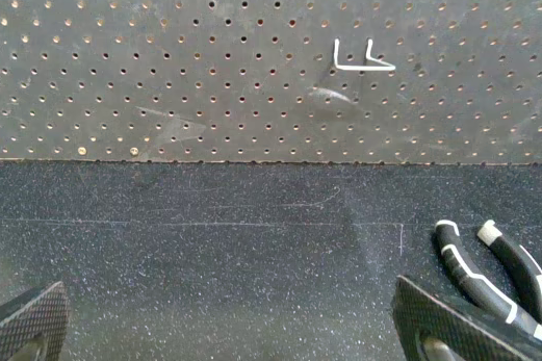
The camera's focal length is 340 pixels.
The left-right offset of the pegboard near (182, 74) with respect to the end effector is five centimetres to the left.
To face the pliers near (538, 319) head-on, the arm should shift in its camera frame down.
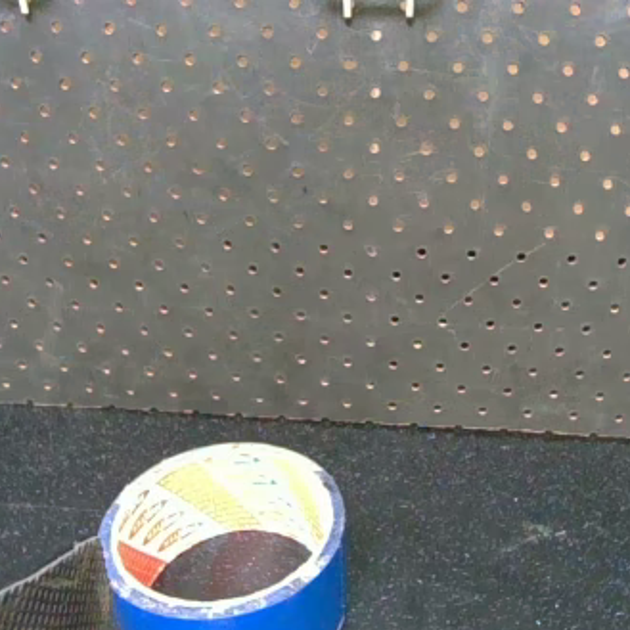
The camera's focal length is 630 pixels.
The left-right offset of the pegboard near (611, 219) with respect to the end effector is ten centimetres to the right.
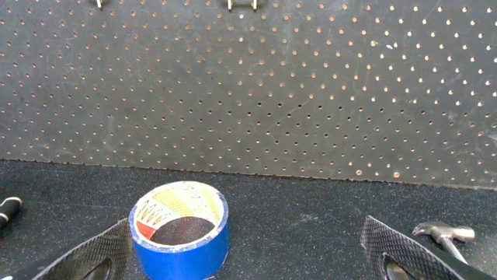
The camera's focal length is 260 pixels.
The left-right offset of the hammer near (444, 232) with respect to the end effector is twenty-one centimetres to the right.
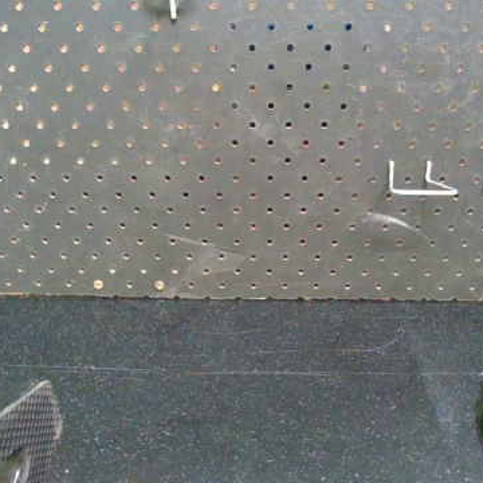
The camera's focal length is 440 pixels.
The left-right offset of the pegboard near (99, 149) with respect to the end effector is thirteen centimetres to the left.
